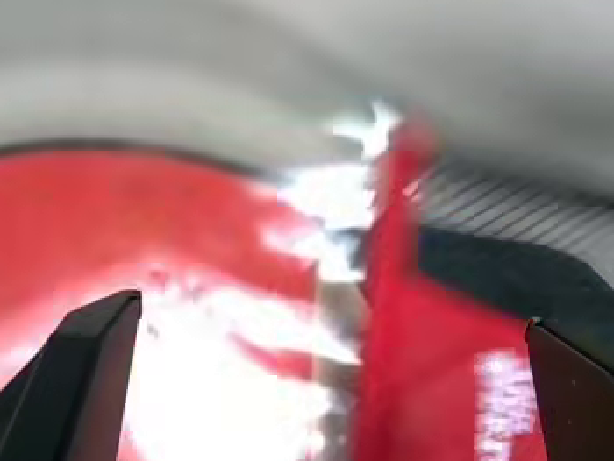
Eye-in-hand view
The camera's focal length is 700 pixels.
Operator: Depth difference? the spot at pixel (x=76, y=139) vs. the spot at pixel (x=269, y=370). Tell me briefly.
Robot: It's 2 inches farther away.
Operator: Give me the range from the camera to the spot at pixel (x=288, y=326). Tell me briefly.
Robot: The spot at pixel (x=288, y=326) sits about 9 inches away.
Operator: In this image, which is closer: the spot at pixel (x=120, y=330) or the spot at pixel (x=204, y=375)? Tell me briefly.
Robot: The spot at pixel (x=120, y=330) sits closer.
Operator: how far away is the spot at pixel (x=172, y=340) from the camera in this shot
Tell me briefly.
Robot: Approximately 9 inches.
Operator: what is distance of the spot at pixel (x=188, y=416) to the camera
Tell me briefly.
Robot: I'd say 8 inches.
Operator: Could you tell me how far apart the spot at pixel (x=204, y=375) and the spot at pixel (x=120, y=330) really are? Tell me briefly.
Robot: Looks like 4 inches.
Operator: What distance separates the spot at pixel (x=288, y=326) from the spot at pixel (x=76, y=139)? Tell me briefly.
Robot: I get 4 inches.
